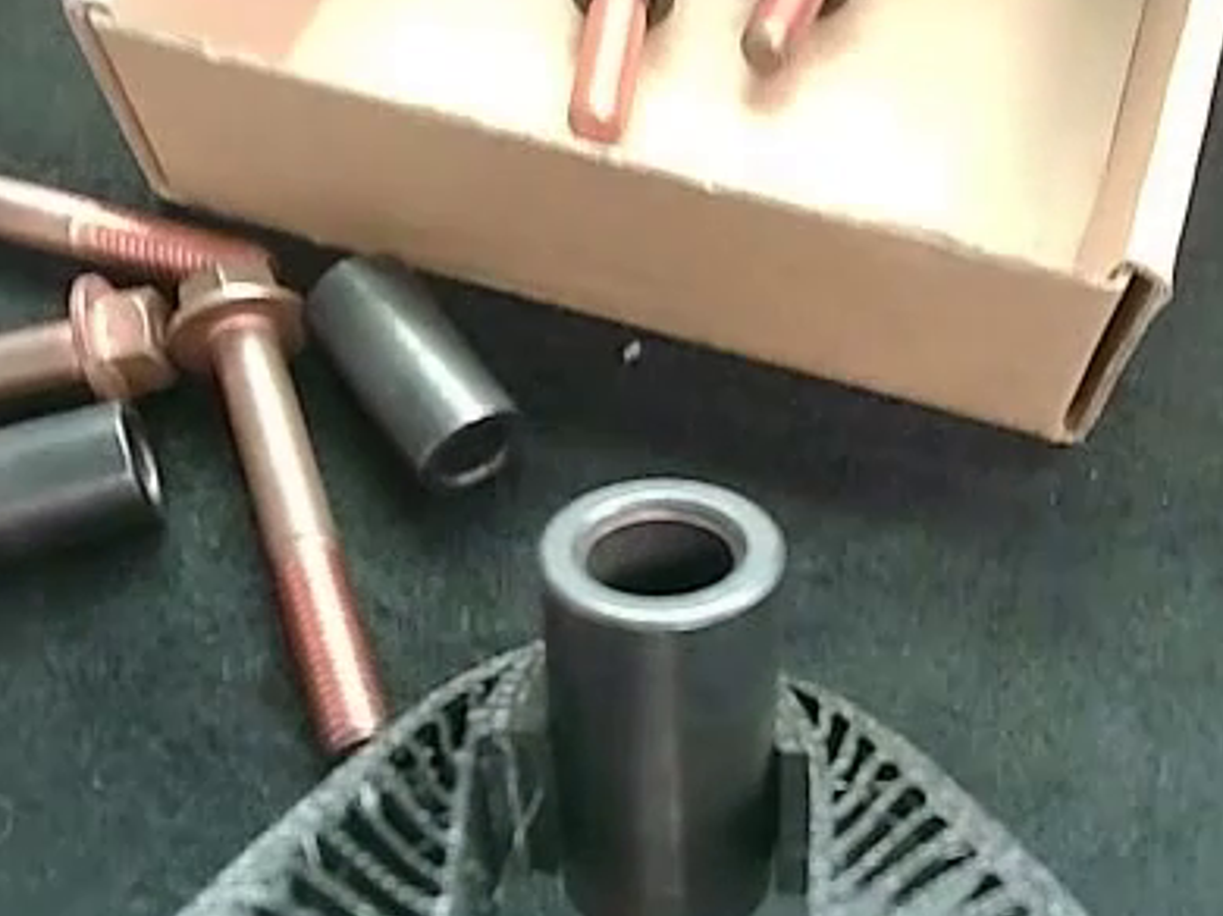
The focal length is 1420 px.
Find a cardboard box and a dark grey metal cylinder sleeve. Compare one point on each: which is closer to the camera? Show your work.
Cardboard box: at (324, 17), depth ≈ 25.1 cm
Dark grey metal cylinder sleeve: at (666, 569), depth ≈ 12.0 cm
Compare the depths: 12.0 < 25.1
Closer to the camera: dark grey metal cylinder sleeve
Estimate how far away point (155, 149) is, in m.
0.218
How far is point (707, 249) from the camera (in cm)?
19.7
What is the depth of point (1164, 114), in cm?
19.2
